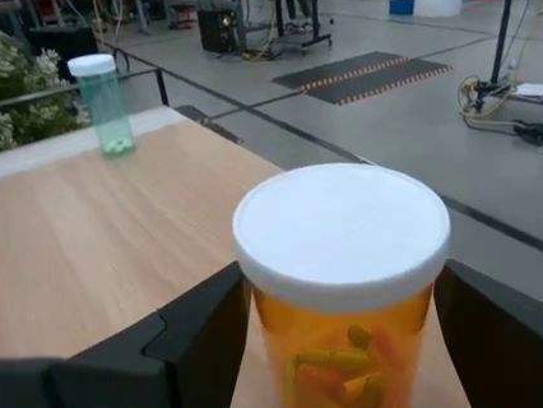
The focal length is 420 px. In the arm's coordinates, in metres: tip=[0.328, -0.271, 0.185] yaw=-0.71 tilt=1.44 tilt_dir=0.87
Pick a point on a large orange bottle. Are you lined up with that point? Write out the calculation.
Large orange bottle: at (342, 300)
Where the gripper would land if it went straight down: (348, 282)
Error right in the picture ≈ -0.003 m
Error up in the picture ≈ -0.025 m
Picture right, in the arm's axes = (cos(yaw), sin(yaw)) = (cos(-0.71), sin(-0.71)) = (0.758, -0.652)
Picture up, in the arm's axes = (-sin(yaw), cos(yaw)) = (0.652, 0.758)
Move = error right × picture right + error up × picture up = -0.003 × (0.758, -0.652) + (-0.025) × (0.652, 0.758) = (-0.019, -0.017) m
New position = tip + move = (0.328, -0.271) + (-0.019, -0.017) = (0.309, -0.288) m
Length of the move = √((-0.019)² + (-0.017)²) = 0.025 m
Lined up (within 0.02 m)? 0.025 ≥ 0.02, so no
